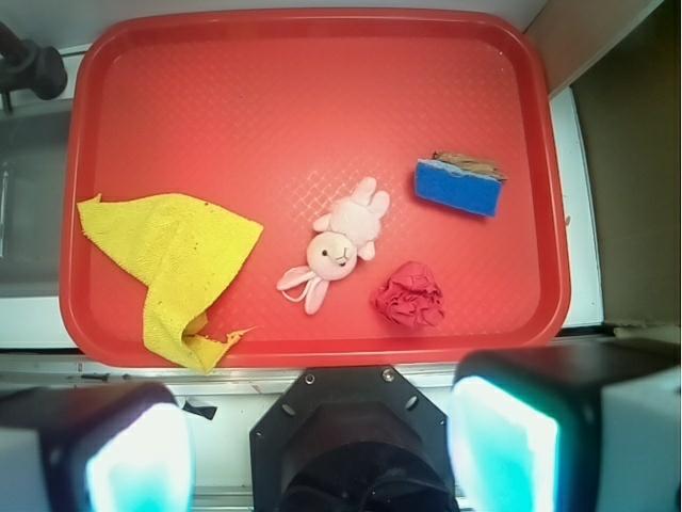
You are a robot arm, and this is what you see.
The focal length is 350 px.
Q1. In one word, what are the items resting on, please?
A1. Tray

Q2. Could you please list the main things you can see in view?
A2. Tray, cloth, plush bunny, sponge, crumpled paper.

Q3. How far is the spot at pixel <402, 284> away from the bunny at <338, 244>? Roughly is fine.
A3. Estimated: 55 mm.

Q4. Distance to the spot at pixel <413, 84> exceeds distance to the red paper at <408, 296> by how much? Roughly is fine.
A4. Estimated 48 mm.

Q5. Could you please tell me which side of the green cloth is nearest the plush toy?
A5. The cloth is actually yellow rather than green, and its right side is nearest the toy.

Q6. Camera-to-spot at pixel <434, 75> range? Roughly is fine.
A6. That's 305 mm.

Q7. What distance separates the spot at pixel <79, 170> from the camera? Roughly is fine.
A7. It's roughly 281 mm from the lens.

